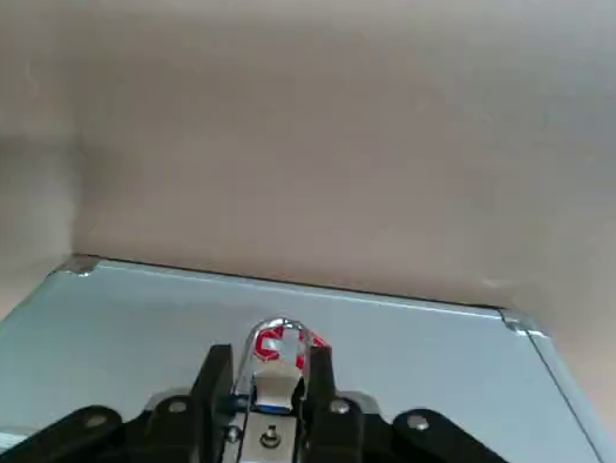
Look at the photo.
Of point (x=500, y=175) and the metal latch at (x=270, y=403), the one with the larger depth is point (x=500, y=175).
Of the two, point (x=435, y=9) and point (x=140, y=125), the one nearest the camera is point (x=435, y=9).
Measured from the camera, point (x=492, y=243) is 223 mm away.
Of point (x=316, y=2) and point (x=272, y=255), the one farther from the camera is point (x=272, y=255).
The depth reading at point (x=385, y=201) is 217 mm.
